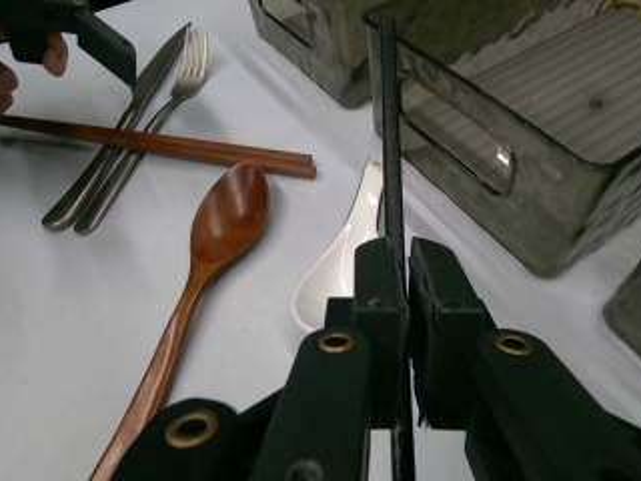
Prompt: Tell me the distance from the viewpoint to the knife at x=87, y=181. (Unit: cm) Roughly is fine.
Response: 29 cm

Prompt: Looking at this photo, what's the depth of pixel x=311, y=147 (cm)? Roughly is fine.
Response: 29 cm

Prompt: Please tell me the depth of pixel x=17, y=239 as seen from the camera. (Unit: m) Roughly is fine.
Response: 0.28 m

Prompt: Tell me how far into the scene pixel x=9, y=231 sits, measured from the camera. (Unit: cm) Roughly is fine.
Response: 29 cm

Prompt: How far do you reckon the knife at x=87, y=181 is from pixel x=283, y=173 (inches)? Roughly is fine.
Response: 5 in

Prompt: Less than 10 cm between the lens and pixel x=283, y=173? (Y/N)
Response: N

